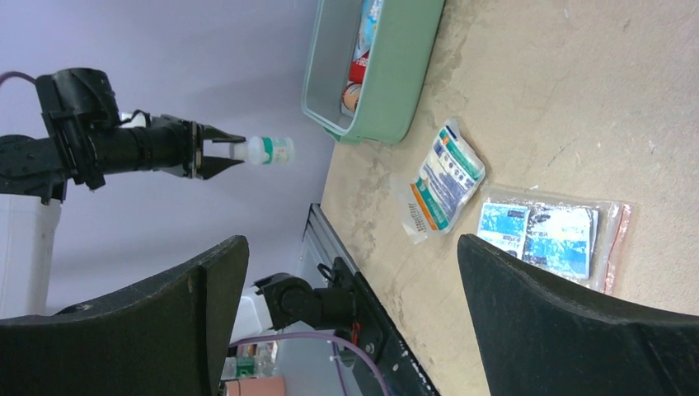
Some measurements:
Q: From the wrist camera view, how far is the white bottle at (263,150) from the fingertips (mm)? Answer in JSON.
A: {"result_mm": 438}
Q: Would moving the gripper 100 mm in its pointing direction leave it still before the packet at (433,198)? Answer in JSON.
A: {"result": true}
Q: Q: lateral offset of the packet at (433,198) from the end effector's fingertips. Use mm. Answer in JSON. Use signs: + is right.
A: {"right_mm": 90}
